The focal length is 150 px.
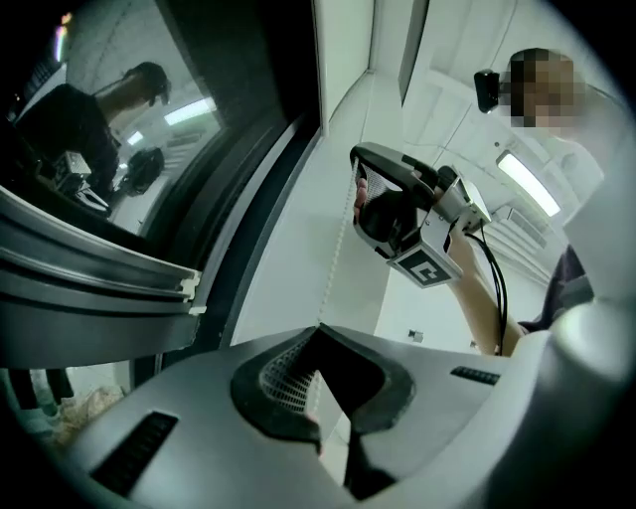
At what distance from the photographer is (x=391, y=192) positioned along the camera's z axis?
17.7 centimetres

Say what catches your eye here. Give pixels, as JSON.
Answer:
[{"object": "chain", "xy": [336, 261]}]

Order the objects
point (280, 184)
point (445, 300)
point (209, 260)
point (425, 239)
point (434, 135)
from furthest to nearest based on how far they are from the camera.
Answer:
point (445, 300)
point (434, 135)
point (280, 184)
point (209, 260)
point (425, 239)

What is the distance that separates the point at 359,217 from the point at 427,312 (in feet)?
7.430

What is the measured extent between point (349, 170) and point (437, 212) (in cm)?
27.8

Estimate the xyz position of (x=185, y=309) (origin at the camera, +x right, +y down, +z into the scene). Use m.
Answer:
(-0.198, 0.083, 0.173)

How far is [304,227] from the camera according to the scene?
0.979ft

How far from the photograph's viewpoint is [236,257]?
9.24 inches

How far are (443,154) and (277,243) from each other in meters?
2.110

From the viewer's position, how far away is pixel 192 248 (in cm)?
18.4

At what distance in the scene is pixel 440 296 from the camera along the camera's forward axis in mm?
1743

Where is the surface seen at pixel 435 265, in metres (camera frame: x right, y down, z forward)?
(0.120, 0.012, 0.130)

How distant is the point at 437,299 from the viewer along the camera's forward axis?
1.739m

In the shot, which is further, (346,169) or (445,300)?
(445,300)

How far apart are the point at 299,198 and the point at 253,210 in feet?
0.341

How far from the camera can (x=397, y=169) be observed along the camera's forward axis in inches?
5.69

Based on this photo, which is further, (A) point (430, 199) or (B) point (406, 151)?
(B) point (406, 151)

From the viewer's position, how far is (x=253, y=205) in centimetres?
25.8
